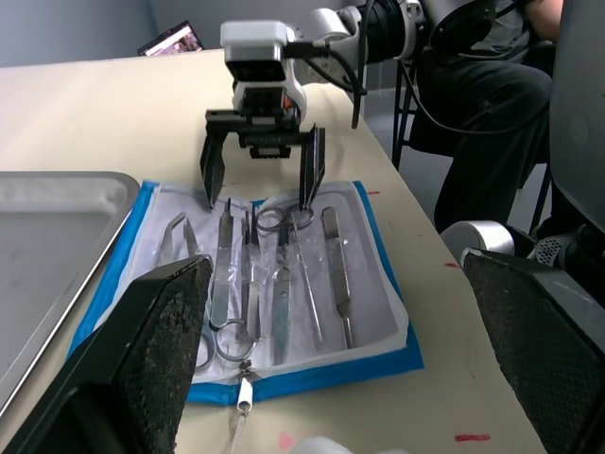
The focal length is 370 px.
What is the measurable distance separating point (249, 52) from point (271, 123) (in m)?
0.064

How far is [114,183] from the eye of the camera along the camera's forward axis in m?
0.311

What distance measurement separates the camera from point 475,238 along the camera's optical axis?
418 millimetres

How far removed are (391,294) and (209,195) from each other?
6.28 inches

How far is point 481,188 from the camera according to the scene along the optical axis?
0.863 m

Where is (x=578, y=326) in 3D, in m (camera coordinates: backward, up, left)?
(-0.061, -0.017, -0.045)

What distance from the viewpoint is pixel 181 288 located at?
8.0 centimetres

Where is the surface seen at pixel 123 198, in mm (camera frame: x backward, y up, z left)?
(-309, 22, 152)

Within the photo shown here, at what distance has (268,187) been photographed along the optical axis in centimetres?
32.8

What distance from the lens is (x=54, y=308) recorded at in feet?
0.752

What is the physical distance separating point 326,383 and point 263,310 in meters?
0.061

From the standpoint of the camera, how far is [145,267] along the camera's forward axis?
0.253m

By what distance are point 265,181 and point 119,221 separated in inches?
4.90

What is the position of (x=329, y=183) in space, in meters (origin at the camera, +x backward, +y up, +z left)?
(-0.322, 0.036, -0.021)

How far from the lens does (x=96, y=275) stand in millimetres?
248

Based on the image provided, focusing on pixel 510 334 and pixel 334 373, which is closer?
pixel 510 334

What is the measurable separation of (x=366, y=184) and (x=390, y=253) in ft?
0.276

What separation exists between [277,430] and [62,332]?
14.1 cm

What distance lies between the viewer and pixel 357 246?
0.265 metres

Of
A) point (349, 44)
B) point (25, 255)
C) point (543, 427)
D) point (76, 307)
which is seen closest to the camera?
point (543, 427)

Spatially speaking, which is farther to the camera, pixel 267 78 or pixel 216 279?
pixel 267 78

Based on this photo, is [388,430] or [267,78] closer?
[388,430]

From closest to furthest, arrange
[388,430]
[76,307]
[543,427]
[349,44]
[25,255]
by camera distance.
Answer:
[543,427], [388,430], [76,307], [25,255], [349,44]
